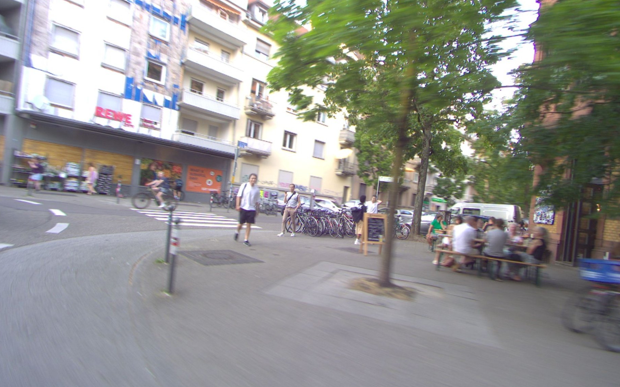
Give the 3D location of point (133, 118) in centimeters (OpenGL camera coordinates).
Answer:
(-1104, 449, -2100)

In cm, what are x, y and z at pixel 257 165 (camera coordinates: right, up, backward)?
(-437, 225, -2803)

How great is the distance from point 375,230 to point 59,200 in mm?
13434

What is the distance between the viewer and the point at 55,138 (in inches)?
718

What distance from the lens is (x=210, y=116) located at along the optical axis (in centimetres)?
2474

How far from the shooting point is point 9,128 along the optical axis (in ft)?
54.7

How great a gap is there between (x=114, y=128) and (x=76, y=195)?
5.29 m

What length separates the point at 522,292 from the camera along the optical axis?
6538mm

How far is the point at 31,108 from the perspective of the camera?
1749 centimetres

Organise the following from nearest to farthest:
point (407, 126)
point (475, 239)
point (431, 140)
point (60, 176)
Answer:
1. point (407, 126)
2. point (475, 239)
3. point (431, 140)
4. point (60, 176)

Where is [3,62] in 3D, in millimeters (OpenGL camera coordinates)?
(-16094, 6618, -17710)

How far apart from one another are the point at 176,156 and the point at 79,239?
657 inches

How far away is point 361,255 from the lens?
908cm

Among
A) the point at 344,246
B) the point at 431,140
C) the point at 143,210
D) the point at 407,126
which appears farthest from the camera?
the point at 431,140

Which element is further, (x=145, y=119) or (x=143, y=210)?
(x=145, y=119)

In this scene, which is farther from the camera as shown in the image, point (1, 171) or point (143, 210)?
point (1, 171)

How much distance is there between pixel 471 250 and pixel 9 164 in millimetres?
21178

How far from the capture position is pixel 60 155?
18.4m

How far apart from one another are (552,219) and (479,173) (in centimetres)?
2601

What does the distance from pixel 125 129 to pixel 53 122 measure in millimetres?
4239

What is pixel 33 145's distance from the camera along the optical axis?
1762 centimetres

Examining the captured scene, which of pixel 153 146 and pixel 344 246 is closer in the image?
pixel 344 246

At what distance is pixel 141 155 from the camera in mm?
21398
